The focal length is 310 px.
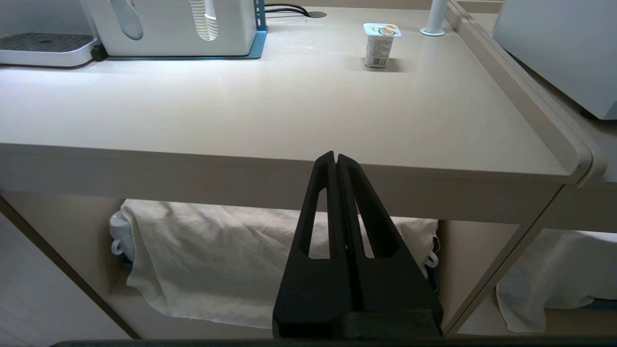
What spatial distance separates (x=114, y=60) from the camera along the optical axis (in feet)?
1.975

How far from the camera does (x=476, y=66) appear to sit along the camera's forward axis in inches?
23.26

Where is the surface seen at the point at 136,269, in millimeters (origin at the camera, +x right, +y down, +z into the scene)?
(-425, 224, 762)

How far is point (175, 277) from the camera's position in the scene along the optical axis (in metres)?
0.763

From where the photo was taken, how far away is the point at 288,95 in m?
0.502

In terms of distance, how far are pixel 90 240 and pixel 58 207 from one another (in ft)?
0.400

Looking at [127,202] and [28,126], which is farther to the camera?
[127,202]

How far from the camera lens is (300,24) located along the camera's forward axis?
0.770 meters

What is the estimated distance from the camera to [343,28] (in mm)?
753

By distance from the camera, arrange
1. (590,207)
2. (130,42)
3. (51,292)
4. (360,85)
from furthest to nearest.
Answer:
(51,292)
(130,42)
(360,85)
(590,207)

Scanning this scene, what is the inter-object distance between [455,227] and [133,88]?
2.186 ft

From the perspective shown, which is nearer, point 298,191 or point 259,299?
point 298,191

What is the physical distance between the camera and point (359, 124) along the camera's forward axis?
1.449ft

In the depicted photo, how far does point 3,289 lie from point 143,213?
1.193 feet

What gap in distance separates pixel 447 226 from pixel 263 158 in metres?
0.497

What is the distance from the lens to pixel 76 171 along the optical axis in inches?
16.99

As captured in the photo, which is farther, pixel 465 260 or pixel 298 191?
pixel 465 260

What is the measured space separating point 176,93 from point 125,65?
6.80 inches

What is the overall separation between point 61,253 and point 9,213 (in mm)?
141

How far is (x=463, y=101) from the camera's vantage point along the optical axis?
0.491 m

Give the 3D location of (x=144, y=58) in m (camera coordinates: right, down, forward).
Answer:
(-0.324, -0.233, 0.609)

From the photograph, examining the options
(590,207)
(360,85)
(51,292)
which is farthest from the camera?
(51,292)

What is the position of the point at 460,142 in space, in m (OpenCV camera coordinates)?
(0.198, -0.046, 0.412)
